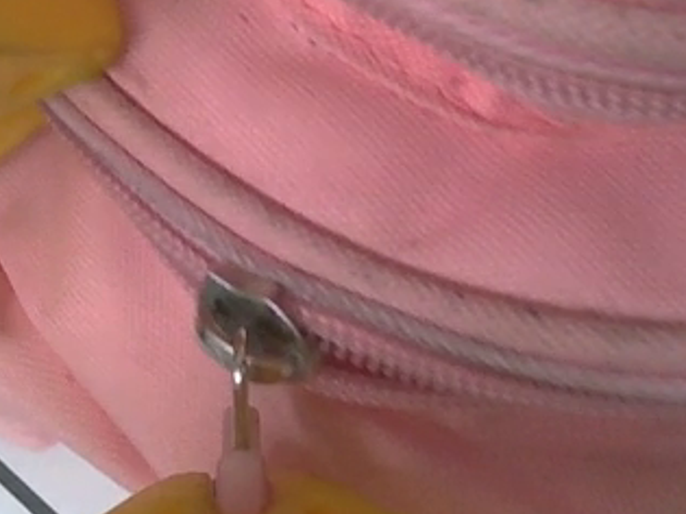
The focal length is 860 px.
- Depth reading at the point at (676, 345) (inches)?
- 3.6 inches
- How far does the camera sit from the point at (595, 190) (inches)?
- 3.6 inches
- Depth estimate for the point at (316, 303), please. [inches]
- 3.7 inches
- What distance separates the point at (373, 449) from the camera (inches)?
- 4.2 inches
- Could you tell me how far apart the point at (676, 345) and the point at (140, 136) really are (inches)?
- 2.4 inches
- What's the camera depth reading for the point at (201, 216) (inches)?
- 3.8 inches
